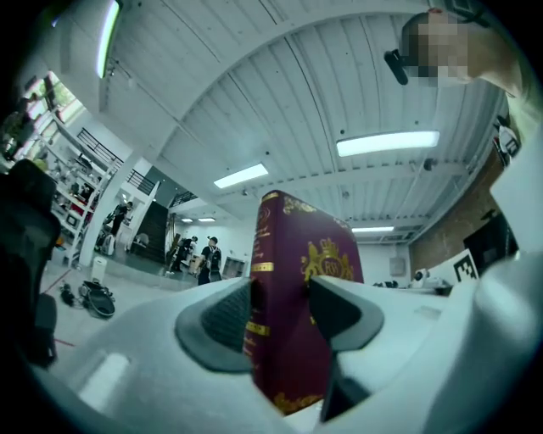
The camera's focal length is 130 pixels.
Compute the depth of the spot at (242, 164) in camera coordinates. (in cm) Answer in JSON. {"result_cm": 231.9}
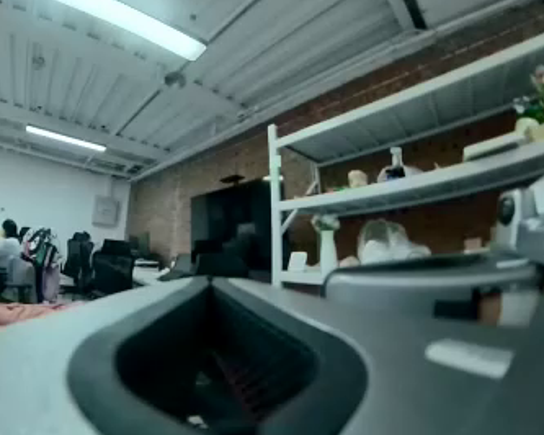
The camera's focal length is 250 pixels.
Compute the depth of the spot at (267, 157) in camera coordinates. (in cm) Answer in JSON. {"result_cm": 250.2}
